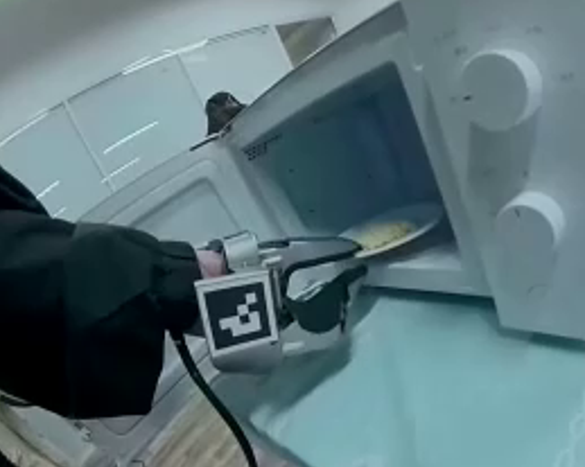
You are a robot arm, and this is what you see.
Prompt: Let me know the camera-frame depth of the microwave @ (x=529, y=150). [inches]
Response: 6 in

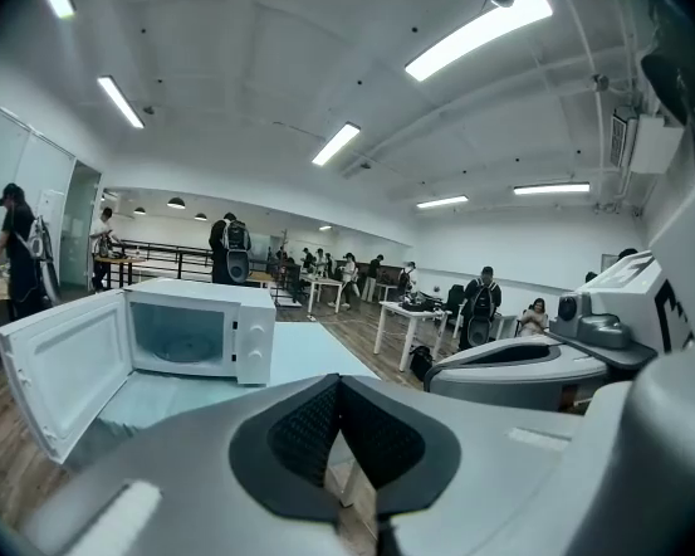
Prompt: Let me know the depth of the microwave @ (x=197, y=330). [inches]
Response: 17 in

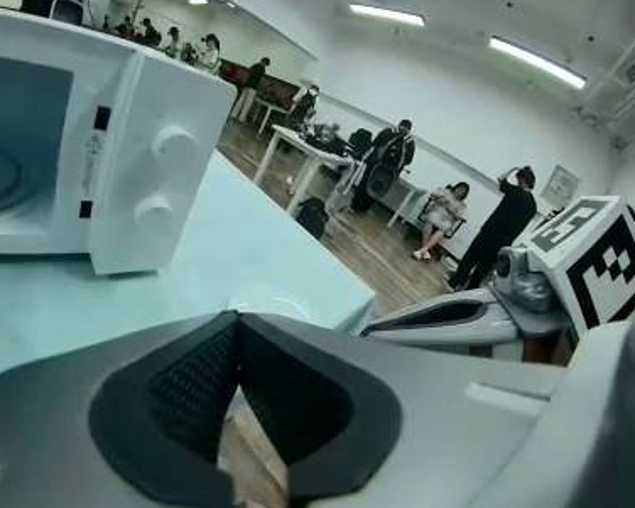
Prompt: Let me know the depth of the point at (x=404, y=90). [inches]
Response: 166 in

